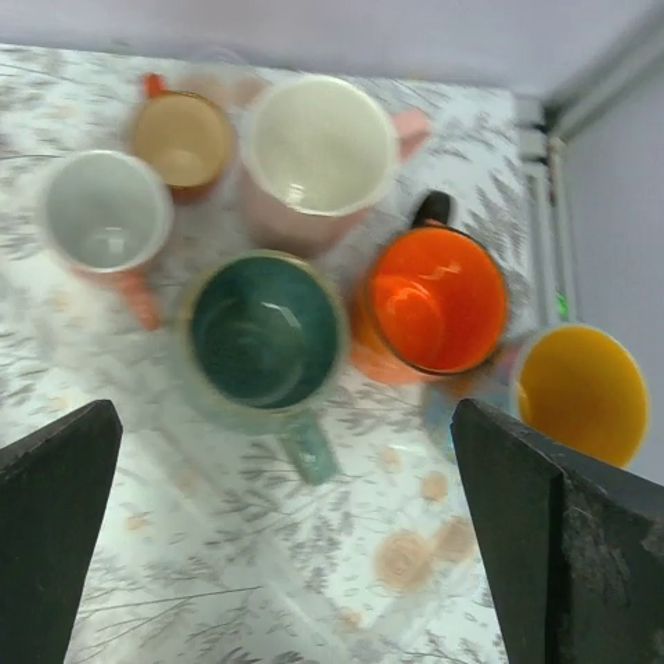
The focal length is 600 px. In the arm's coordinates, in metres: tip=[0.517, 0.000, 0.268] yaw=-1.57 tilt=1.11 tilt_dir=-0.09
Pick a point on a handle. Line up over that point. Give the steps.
Handle: pixel (305, 441)
Where the gripper would land: (222, 454)
Error right in the image ≈ 0.041 m
Error up in the image ≈ 0.004 m
Image right, in the arm's axes = (cos(yaw), sin(yaw)) = (cos(-1.57), sin(-1.57)) = (0.001, -1.000)
Image up, in the arm's axes = (-sin(yaw), cos(yaw)) = (1.000, 0.001)
Move = error right · image right + error up · image up = 0.041 · (0.001, -1.000) + 0.004 · (1.000, 0.001) = (0.004, -0.041) m
New position = tip + move = (0.517, 0.000) + (0.004, -0.041) = (0.521, -0.041) m
Length of the move = √(0.004² + (-0.041)²) = 0.041 m
Lined up already (within 0.02 m)? 0.041 ≥ 0.02, so no
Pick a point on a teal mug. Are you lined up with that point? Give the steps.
Teal mug: pixel (263, 317)
Where the gripper would land: (222, 454)
Error right in the image ≈ 0.025 m
Error up in the image ≈ 0.090 m
Image right, in the arm's axes = (cos(yaw), sin(yaw)) = (cos(-1.57), sin(-1.57)) = (0.001, -1.000)
Image up, in the arm's axes = (-sin(yaw), cos(yaw)) = (1.000, 0.001)
Move = error right · image right + error up · image up = 0.025 · (0.001, -1.000) + 0.090 · (1.000, 0.001) = (0.090, -0.025) m
New position = tip + move = (0.517, 0.000) + (0.090, -0.025) = (0.607, -0.025) m
Length of the move = √(0.090² + (-0.025)²) = 0.093 m
Lined up (within 0.02 m)? 0.093 ≥ 0.02, so no
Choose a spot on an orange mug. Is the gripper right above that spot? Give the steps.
Orange mug: pixel (430, 300)
Where the gripper would land: (222, 454)
Error right in the image ≈ 0.145 m
Error up in the image ≈ 0.107 m
Image right, in the arm's axes = (cos(yaw), sin(yaw)) = (cos(-1.57), sin(-1.57)) = (0.001, -1.000)
Image up, in the arm's axes = (-sin(yaw), cos(yaw)) = (1.000, 0.001)
Move = error right · image right + error up · image up = 0.145 · (0.001, -1.000) + 0.107 · (1.000, 0.001) = (0.107, -0.145) m
New position = tip + move = (0.517, 0.000) + (0.107, -0.145) = (0.624, -0.145) m
Length of the move = √(0.107² + (-0.145)²) = 0.180 m
Lined up (within 0.02 m)? 0.180 ≥ 0.02, so no
